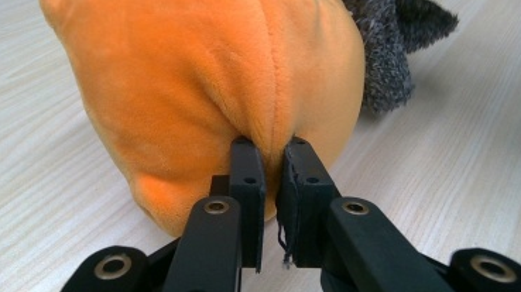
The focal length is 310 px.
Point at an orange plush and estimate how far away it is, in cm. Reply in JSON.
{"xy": [215, 58], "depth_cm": 8.2}
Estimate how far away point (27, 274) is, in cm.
14.4
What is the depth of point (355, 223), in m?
0.063
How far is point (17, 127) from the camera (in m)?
0.203
